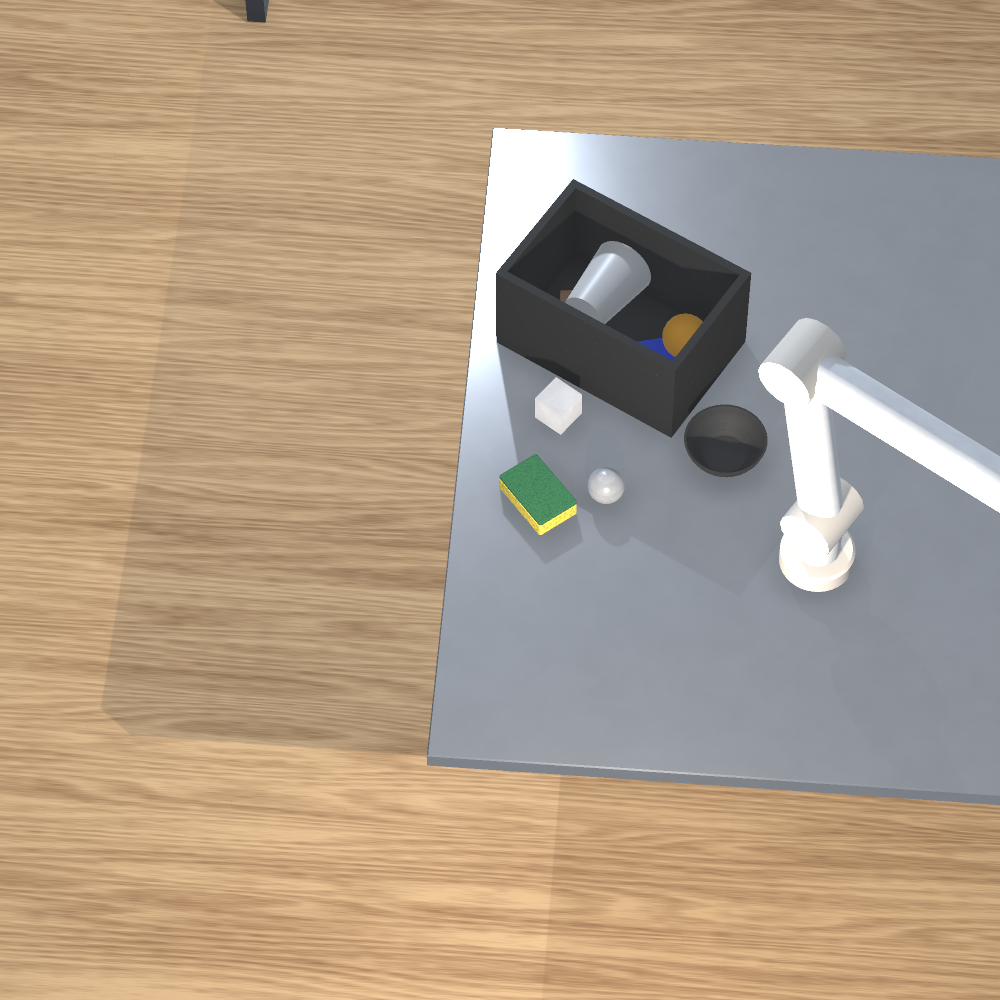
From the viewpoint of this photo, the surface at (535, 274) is 5.3 m away.
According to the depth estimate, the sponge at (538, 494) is 5.2 m from the camera.
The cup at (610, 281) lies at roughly 5.3 m from the camera.
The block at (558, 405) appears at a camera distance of 5.2 m.
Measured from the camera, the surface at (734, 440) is 5.2 m away.
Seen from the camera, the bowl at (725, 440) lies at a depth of 5.2 m.
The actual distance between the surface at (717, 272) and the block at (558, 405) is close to 0.3 m.
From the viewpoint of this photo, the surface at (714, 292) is 5.3 m away.
